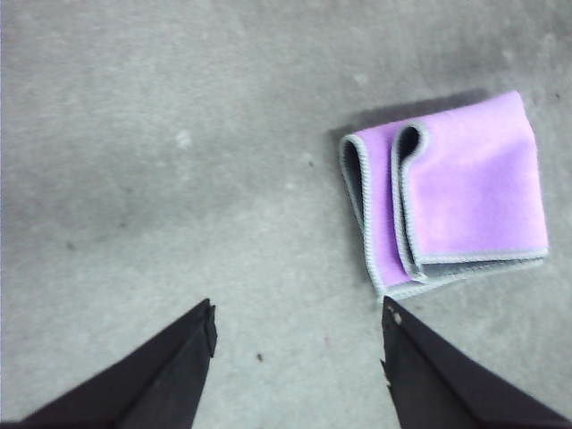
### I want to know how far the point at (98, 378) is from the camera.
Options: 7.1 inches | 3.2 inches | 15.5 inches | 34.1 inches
3.2 inches

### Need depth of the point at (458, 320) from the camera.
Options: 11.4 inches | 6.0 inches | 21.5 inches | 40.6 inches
11.4 inches

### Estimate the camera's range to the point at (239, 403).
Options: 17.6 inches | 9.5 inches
9.5 inches

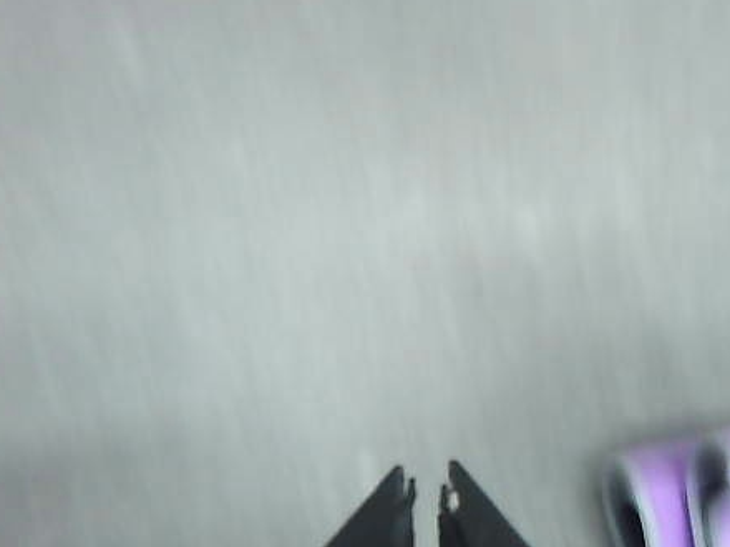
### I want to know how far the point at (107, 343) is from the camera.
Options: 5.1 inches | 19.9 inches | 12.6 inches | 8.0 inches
12.6 inches

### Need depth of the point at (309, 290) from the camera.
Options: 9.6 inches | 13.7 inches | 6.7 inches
13.7 inches

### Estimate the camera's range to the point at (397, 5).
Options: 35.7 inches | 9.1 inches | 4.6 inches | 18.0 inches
18.0 inches

